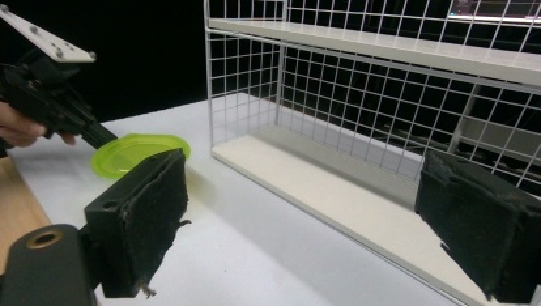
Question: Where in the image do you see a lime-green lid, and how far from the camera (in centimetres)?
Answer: 136,152, 33.6cm

